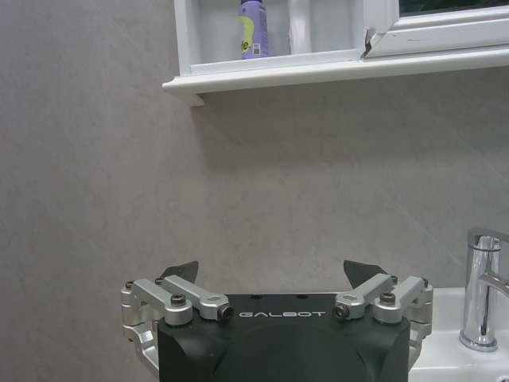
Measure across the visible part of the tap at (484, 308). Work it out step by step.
True span: about 19.7 cm
Edge pixels: (481, 351), (491, 230)
Span in pixels = sqrt((491 - 481)^2 + (351 - 230)^2) = 121 px
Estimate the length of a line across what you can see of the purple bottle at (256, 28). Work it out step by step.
True span: about 3.8 cm
Edge pixels: (243, 29), (266, 28)
Span in pixels = sqrt((266 - 243)^2 + (29 - 28)^2) = 23 px
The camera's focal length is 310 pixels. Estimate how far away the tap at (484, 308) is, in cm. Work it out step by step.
Depth = focal length * true span / span in pixels = 310 * 19.7 / 121 = 50.5 cm
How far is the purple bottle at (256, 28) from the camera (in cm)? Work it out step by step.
Depth = focal length * true span / span in pixels = 310 * 3.8 / 23 = 51.2 cm
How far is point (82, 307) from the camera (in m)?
0.649
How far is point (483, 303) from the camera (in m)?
0.486
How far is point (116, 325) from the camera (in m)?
0.646
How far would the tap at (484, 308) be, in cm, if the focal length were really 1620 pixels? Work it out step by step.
Depth = focal length * true span / span in pixels = 1620 * 19.7 / 121 = 263.8 cm
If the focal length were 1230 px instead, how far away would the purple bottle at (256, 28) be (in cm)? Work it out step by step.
Depth = focal length * true span / span in pixels = 1230 * 3.8 / 23 = 203.2 cm
